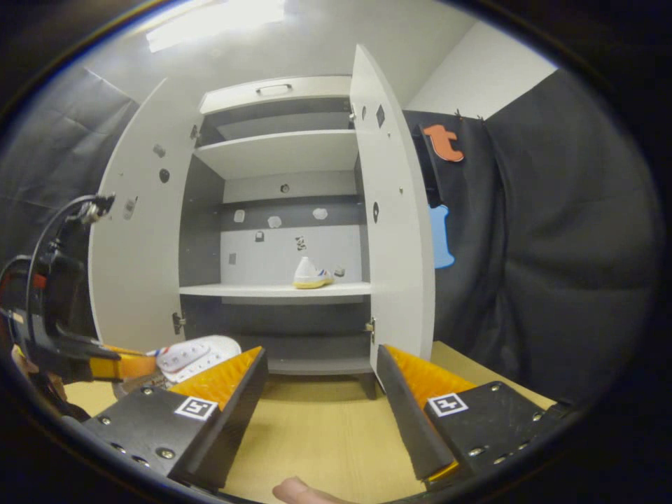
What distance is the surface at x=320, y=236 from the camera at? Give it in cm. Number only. 75.7
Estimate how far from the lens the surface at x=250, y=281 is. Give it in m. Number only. 0.736
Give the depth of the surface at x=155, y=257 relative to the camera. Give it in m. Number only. 0.365
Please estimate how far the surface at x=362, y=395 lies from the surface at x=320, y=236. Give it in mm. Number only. 568
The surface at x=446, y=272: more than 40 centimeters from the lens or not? Yes.
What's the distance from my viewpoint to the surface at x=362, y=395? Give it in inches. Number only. 17.3
